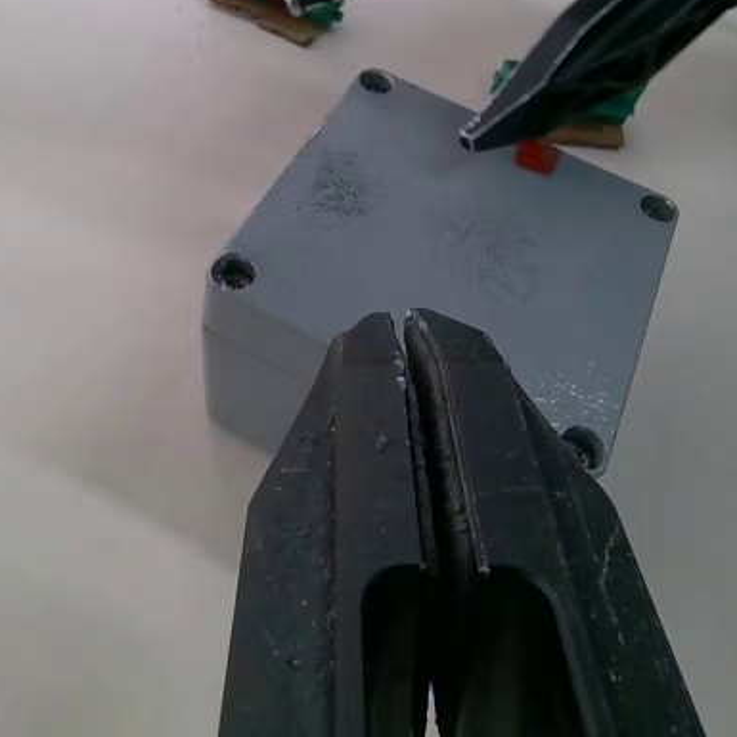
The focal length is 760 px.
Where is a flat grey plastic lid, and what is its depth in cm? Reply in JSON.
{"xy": [452, 230], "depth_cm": 13.3}
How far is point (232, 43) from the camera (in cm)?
22.1
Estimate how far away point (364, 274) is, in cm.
12.5
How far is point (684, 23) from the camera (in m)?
0.139
